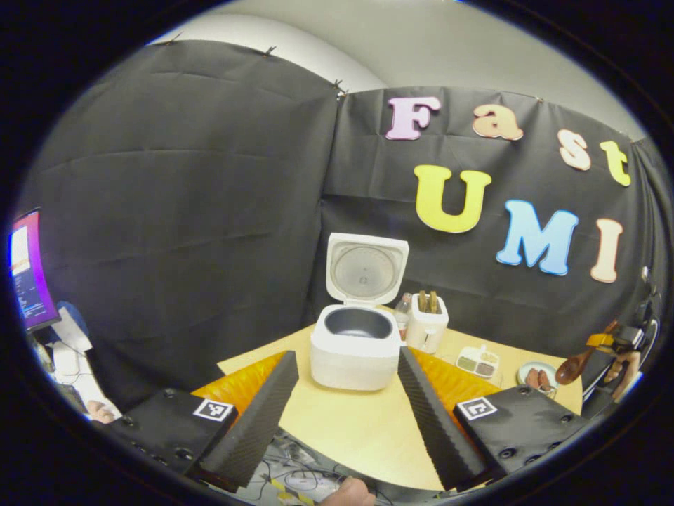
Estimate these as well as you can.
measured depth of pixel (x=159, y=203) (inches)	23.2
pixel (x=346, y=315) depth (inches)	29.2
pixel (x=453, y=192) depth (from camera) (inches)	34.7
viewer distance to pixel (x=456, y=332) (inches)	33.2
closest to lens, pixel (x=392, y=193) or pixel (x=313, y=239)	pixel (x=392, y=193)
depth reading for pixel (x=170, y=316) (inches)	27.1
pixel (x=453, y=192)–pixel (x=346, y=315) distance (inches)	29.9
